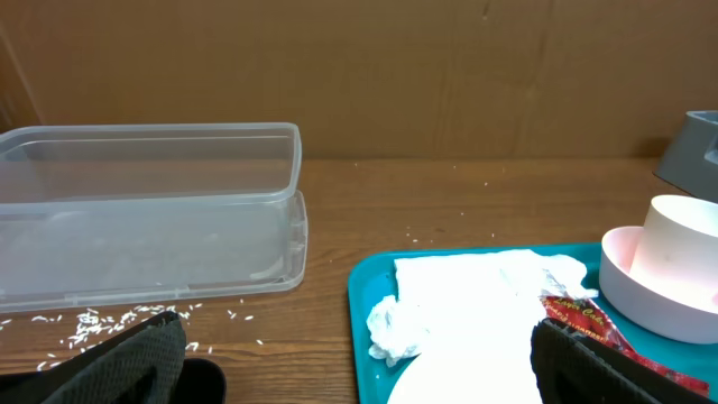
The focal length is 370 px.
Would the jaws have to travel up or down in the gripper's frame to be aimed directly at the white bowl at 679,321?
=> Down.
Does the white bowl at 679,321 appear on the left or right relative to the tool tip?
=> Right.
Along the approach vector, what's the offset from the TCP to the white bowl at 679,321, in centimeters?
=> About 14.4 cm.
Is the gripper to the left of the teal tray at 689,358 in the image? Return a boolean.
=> True
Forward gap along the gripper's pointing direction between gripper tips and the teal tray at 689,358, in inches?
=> About 5.3 in.
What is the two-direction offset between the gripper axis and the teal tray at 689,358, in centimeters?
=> Right: 26.2 cm; down: 16.4 cm.
